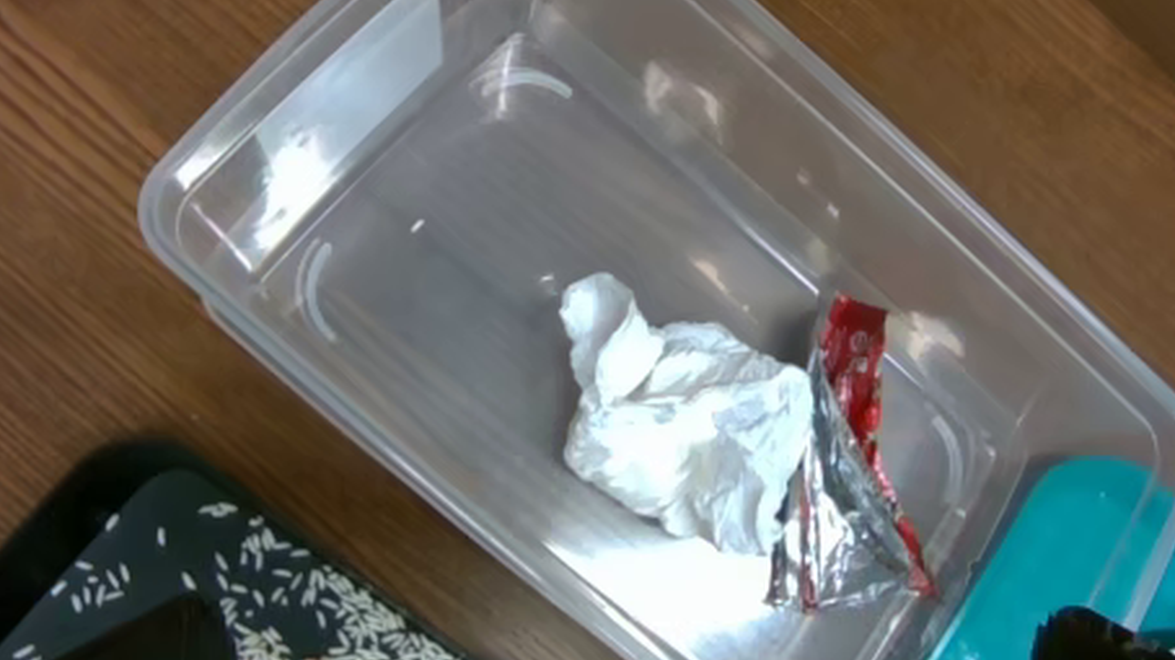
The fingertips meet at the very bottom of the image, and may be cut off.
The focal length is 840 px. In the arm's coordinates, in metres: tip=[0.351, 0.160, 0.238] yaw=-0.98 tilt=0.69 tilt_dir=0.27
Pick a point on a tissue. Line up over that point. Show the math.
Tissue: at (694, 407)
Where the gripper would land: (472, 547)
Offset right in the image ~ 0.077 m
Offset up in the image ~ 0.053 m
Image right, in the arm's axes = (cos(yaw), sin(yaw)) = (cos(-0.98), sin(-0.98)) = (0.557, -0.830)
Image up, in the arm's axes = (-sin(yaw), cos(yaw)) = (0.830, 0.557)
Move = offset right * image right + offset up * image up = 0.077 * (0.557, -0.830) + 0.053 * (0.830, 0.557) = (0.087, -0.034) m
Target = tip + move = (0.351, 0.160) + (0.087, -0.034) = (0.438, 0.126) m
Distance to move = sqrt(0.087**2 + (-0.034)**2) = 0.093 m
Lined up before the move (within 0.02 m)? 0.093 >= 0.02, so no
